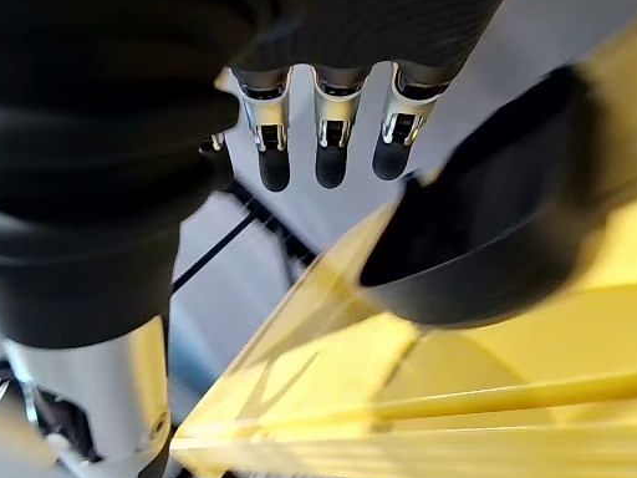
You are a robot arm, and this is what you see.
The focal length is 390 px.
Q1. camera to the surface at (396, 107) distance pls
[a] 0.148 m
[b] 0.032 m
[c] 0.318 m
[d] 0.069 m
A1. a

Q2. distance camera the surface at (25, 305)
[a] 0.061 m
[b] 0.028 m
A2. a

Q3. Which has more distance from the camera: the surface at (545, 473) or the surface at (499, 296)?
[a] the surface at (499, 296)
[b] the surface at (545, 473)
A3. a

